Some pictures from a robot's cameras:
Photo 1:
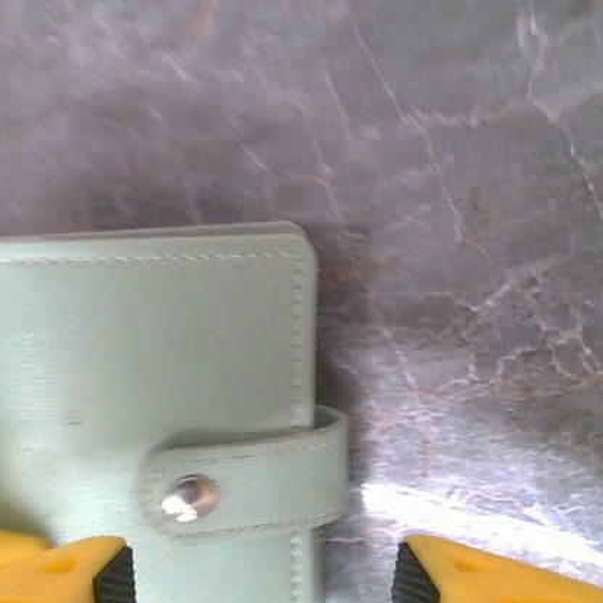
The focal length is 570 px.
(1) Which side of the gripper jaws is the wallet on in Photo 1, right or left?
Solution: left
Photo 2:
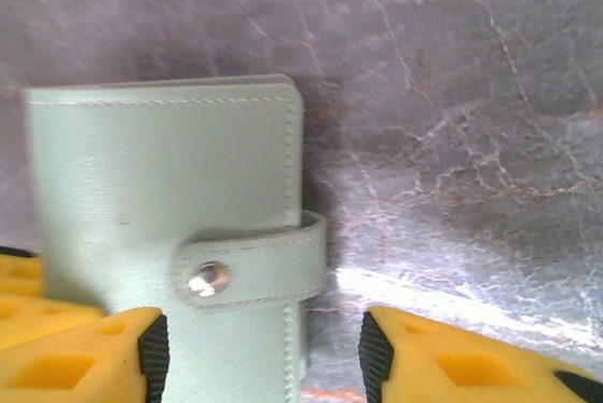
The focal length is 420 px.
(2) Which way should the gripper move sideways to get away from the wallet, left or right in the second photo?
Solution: right
